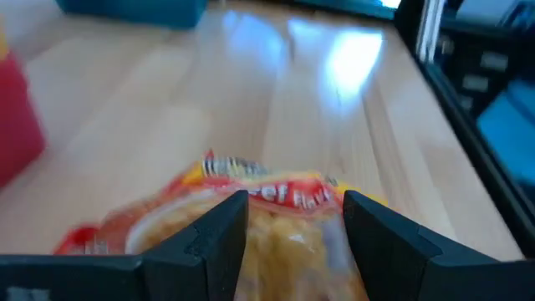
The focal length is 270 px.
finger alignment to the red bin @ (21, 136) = 16.6 centimetres to the left and 0.8 centimetres up
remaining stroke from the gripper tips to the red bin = 6.4 centimetres
